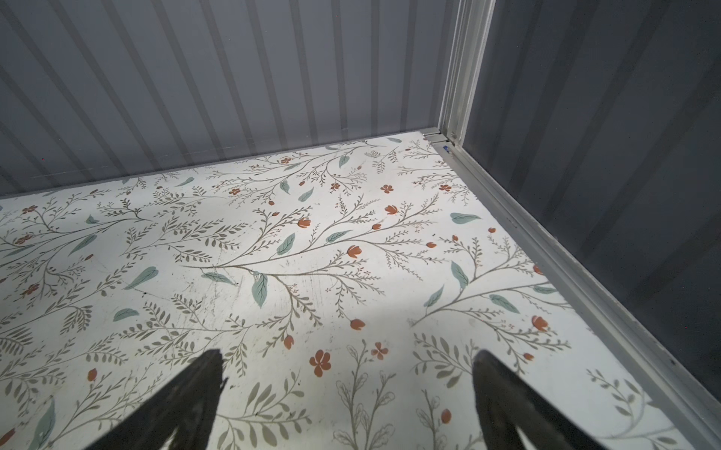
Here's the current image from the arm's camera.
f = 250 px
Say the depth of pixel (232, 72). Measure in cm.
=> I'd say 37.3 centimetres.
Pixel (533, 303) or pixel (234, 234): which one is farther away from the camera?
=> The more distant is pixel (234, 234).
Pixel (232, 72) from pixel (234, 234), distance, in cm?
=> Around 23.6 centimetres, point to point.
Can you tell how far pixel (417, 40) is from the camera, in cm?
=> The depth is 39.1 centimetres.
